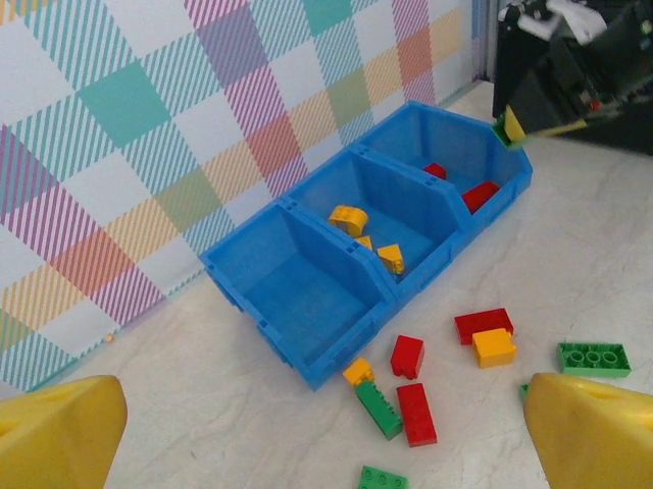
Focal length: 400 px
If you rescaled a life-size picture of the red lego at (409, 348) to the real size of the blue tray at (318, 292), would it get smaller?
no
If the left arm grips the red lego at (409, 348) across its width and the right arm grips the blue tray at (318, 292) the same way, which arm's gripper is open narrower, right arm or left arm?
left arm
